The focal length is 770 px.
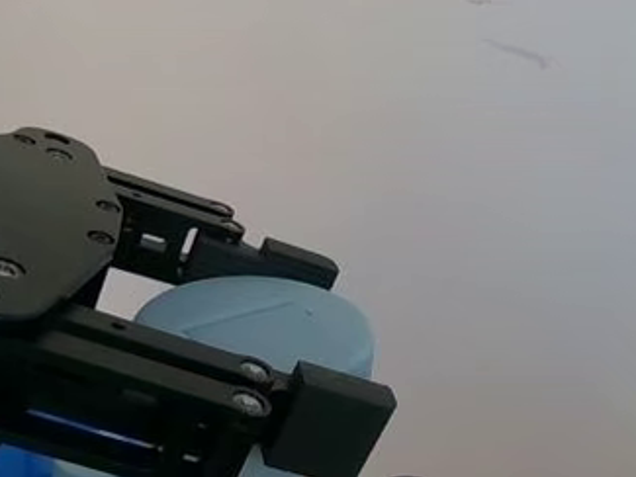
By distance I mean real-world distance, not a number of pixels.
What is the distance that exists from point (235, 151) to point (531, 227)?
216mm

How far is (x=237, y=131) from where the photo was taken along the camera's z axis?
22.04 inches

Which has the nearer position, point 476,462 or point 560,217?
point 560,217

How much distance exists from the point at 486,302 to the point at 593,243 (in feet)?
0.238

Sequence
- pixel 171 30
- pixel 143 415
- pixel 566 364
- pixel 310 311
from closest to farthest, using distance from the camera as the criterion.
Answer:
pixel 143 415 → pixel 310 311 → pixel 566 364 → pixel 171 30

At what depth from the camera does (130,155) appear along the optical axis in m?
0.618

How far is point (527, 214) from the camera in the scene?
0.462 m

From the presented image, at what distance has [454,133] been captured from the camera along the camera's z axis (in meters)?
0.476

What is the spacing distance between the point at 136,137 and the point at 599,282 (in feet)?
1.176

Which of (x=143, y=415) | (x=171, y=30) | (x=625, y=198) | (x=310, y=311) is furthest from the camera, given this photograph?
(x=171, y=30)

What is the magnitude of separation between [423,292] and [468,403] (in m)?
0.077

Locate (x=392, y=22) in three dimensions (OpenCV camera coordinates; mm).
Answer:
(43, -130, 484)

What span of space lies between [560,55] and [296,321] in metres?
0.331

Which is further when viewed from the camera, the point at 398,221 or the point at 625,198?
the point at 398,221

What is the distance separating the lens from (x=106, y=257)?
12.9 centimetres

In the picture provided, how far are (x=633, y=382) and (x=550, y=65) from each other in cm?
18.0

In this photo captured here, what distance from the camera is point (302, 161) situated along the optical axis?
536mm

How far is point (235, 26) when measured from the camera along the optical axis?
1.781 feet

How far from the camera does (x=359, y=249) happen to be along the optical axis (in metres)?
0.525

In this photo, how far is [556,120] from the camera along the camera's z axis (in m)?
0.444

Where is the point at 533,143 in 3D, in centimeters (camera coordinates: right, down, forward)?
(11.9, -5.2, 45.3)

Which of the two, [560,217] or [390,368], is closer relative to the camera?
[560,217]

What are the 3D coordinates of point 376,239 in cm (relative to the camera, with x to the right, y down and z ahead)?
(3.7, 0.1, 51.8)
